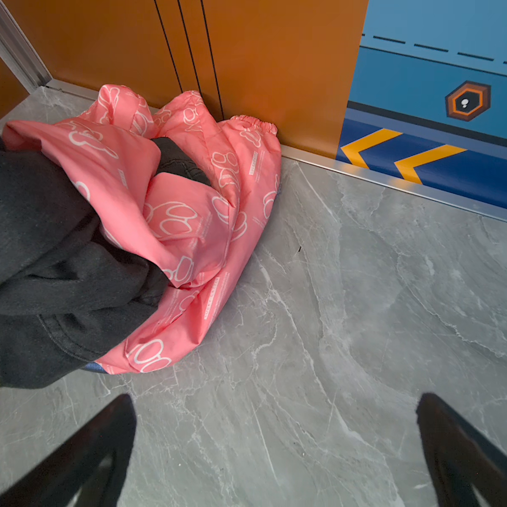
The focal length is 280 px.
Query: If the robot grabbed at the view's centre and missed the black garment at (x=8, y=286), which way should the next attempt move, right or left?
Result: left
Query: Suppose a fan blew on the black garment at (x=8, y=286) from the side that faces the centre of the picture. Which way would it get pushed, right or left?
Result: left
